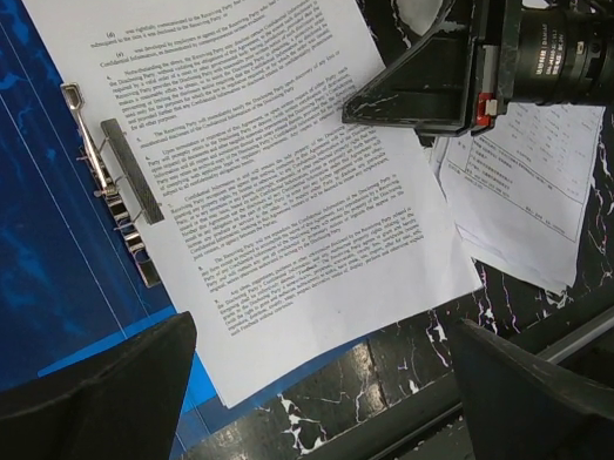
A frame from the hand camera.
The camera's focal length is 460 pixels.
<question>If we only count the gripper's forward direction, how far is the sheet at (307, 236) from the fingertips?</question>
<answer>Approximately 0.172 m</answer>
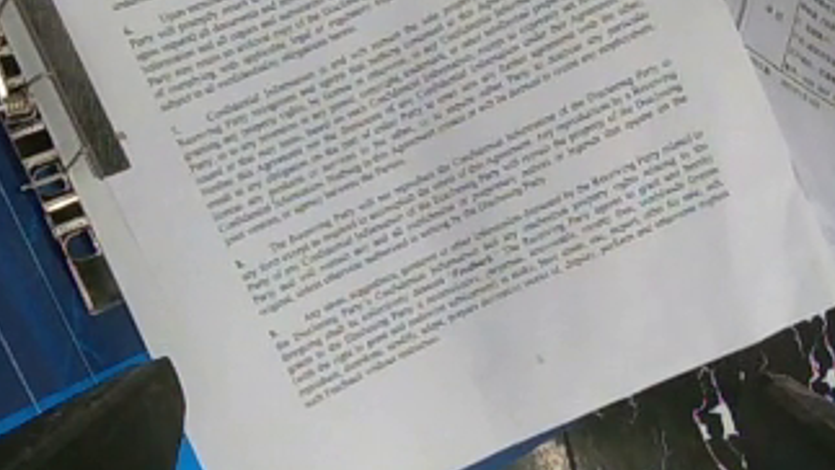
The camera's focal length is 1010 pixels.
<question>If we only count the gripper's forward direction, how far is the sheet at (461, 187) from the fingertips?</question>
<answer>Approximately 0.181 m</answer>
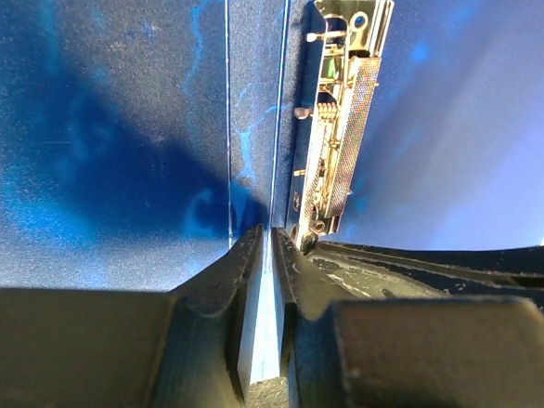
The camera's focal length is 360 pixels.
<question>If we only count the gripper's forward direction, how far is the metal clip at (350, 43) from the fingertips?</question>
<answer>Approximately 0.030 m</answer>
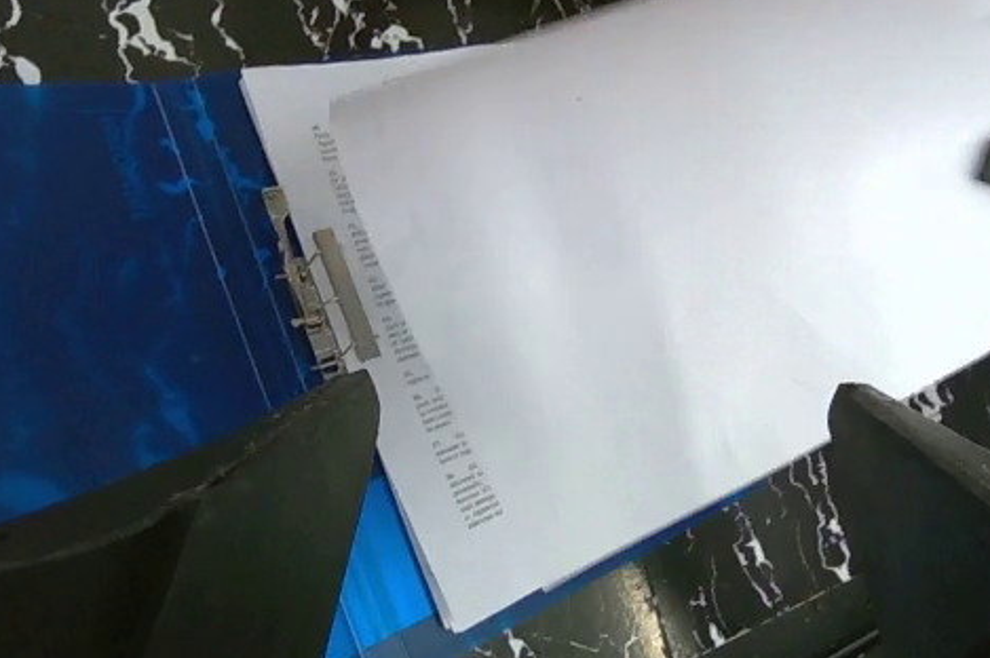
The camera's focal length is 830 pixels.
<question>If we only count the gripper's forward direction, how far is the sheet at (693, 207) from the fingertips?</question>
<answer>Approximately 0.086 m</answer>
